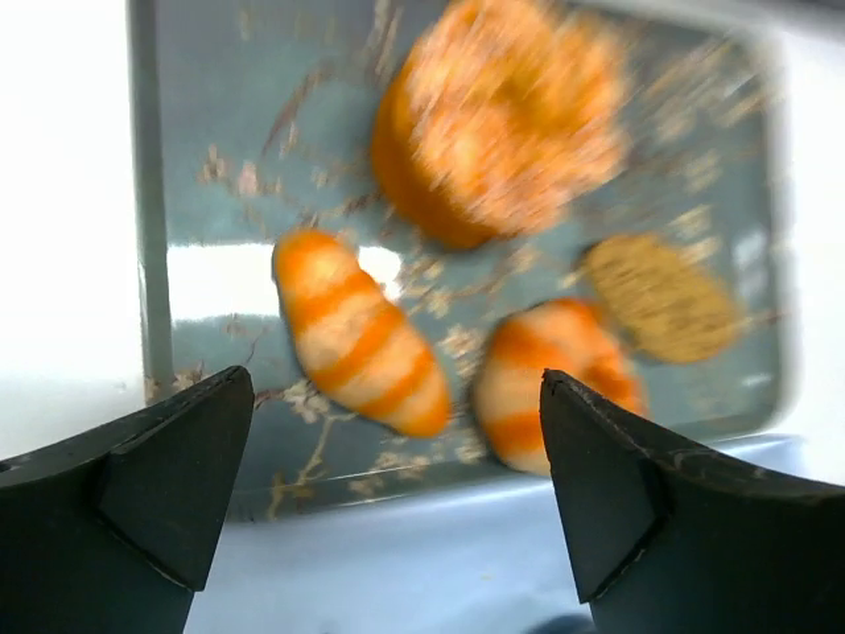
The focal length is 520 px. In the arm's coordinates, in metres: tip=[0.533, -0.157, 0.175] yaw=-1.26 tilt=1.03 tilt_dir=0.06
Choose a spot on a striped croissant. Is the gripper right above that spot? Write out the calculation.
Striped croissant: at (359, 337)
Spot straight below the gripper: (310, 377)
Error right in the picture ≈ 0.020 m
Error up in the picture ≈ 0.020 m
Picture right, in the arm's axes = (cos(yaw), sin(yaw)) = (cos(-1.26), sin(-1.26)) = (0.306, -0.952)
Picture up, in the arm's axes = (-sin(yaw), cos(yaw)) = (0.952, 0.306)
Move = error right · picture right + error up · picture up = 0.020 · (0.306, -0.952) + 0.020 · (0.952, 0.306) = (0.025, -0.013) m
New position = tip + move = (0.533, -0.157) + (0.025, -0.013) = (0.558, -0.170) m
Length of the move = √(0.025² + (-0.013)²) = 0.028 m
Lined up (within 0.02 m)? 0.028 ≥ 0.02, so no
